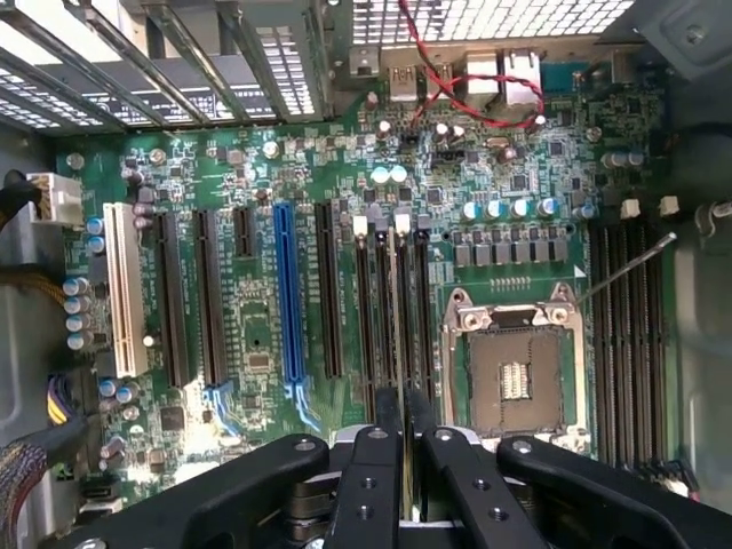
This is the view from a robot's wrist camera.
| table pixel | not in this picture |
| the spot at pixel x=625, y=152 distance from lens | 23.3 cm |
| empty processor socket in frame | yes |
